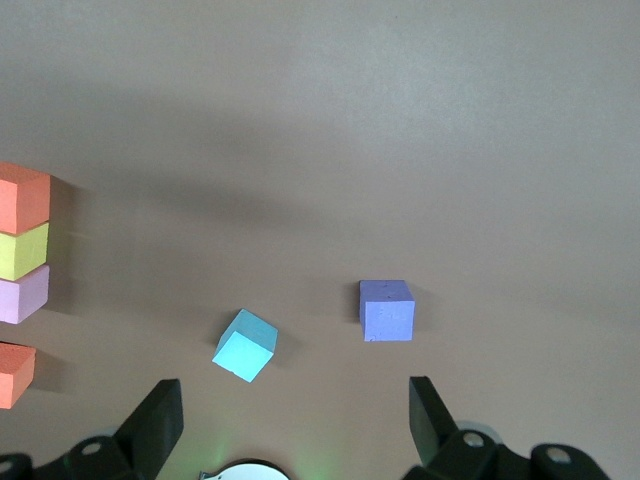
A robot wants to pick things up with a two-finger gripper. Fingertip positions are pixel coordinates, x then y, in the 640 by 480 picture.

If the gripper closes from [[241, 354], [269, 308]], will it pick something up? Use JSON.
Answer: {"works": false, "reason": "finger_hits_object"}

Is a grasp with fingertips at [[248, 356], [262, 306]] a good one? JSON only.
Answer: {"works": false, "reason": "finger_hits_object"}

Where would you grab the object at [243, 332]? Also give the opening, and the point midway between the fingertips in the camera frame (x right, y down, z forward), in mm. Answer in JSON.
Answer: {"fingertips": [[214, 336], [279, 342]], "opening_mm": 90, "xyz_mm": [-104, 136, 535]}

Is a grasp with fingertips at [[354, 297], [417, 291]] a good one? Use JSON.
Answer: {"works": true}

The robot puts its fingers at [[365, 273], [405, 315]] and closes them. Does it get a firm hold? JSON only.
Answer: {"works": false, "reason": "finger_hits_object"}

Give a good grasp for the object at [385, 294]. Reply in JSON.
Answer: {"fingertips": [[354, 309], [416, 308]]}

